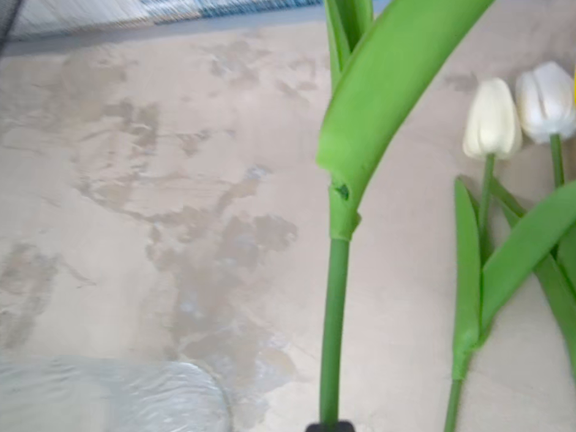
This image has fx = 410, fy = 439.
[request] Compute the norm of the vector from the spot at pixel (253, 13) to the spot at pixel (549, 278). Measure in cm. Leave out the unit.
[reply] 35.8
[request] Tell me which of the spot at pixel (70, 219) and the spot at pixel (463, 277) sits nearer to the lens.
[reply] spot at pixel (463, 277)
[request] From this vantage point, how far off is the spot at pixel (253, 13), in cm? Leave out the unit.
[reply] 42.5
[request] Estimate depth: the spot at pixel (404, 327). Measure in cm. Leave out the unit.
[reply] 23.4
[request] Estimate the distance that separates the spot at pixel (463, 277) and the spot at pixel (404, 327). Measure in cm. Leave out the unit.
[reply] 4.4
